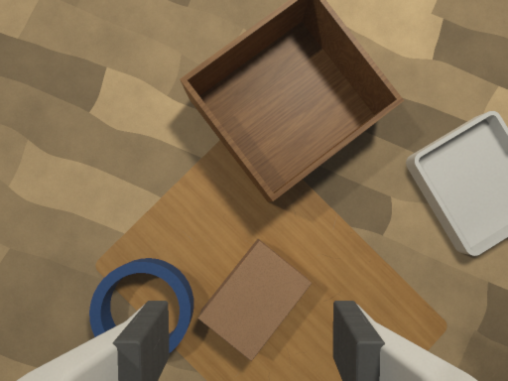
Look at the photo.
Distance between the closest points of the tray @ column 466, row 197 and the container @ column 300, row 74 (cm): 5.5 cm
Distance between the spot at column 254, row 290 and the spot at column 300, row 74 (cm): 23.1 cm
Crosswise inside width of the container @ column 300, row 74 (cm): 13.0 cm
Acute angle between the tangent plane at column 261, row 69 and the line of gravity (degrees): 90 deg
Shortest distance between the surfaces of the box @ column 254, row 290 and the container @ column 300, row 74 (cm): 4.0 cm
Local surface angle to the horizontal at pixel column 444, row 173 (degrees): 0 deg
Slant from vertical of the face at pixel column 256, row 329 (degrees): 90 deg
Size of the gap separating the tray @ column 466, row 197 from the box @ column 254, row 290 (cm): 15.8 cm
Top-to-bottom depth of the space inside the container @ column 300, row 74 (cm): 5.3 cm
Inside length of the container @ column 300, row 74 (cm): 14.5 cm
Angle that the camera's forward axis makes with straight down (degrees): 4 deg
